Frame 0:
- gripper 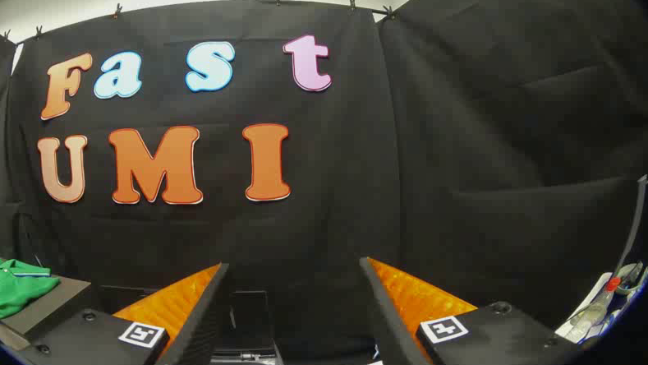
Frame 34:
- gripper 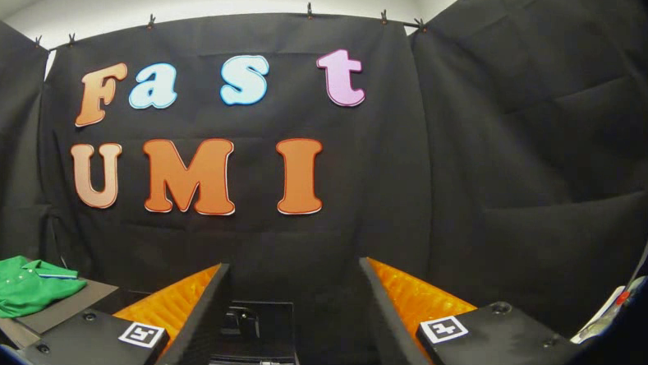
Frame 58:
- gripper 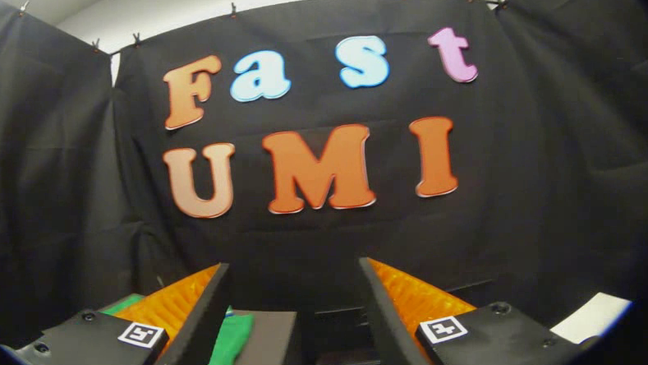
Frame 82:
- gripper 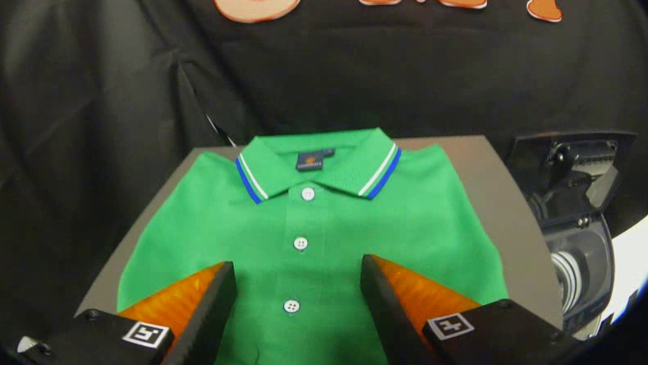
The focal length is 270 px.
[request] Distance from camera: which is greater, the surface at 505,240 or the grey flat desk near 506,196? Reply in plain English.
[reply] The grey flat desk near 506,196 is the farther one.
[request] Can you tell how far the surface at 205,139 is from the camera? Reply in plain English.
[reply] Roughly 100.2 centimeters from the viewpoint.
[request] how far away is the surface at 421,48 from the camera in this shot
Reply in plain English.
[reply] Approximately 66.7 centimeters.
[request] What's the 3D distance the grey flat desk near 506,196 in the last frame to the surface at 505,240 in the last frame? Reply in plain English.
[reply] approx 6.1 centimeters
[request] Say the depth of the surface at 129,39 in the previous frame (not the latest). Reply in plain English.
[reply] The camera is 116.4 centimeters from the surface at 129,39 in the previous frame (not the latest).
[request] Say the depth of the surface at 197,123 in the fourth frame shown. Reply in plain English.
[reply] Somewhere near 95.0 centimeters.
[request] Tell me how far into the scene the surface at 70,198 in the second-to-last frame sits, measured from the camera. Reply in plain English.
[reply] Close to 70.9 centimeters.
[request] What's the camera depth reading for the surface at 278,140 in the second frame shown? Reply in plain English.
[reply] 102.8 centimeters.
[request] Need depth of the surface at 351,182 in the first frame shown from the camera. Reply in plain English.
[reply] It's 108.5 centimeters away.
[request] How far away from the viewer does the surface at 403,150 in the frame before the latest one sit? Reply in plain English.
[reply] Estimated at 95.6 centimeters.
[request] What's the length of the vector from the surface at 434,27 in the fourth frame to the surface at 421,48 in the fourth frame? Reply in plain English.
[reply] That's roughly 8.9 centimeters.
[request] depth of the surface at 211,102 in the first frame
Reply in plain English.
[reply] 94.0 centimeters or so.
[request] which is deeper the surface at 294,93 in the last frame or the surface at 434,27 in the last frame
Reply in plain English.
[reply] The surface at 294,93 in the last frame, by depth.
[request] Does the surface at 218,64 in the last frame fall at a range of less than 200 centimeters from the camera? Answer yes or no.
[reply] Yes.
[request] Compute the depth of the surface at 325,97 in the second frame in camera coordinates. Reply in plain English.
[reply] Approximately 108.2 centimeters.
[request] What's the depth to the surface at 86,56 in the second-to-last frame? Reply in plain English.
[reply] Around 79.7 centimeters.
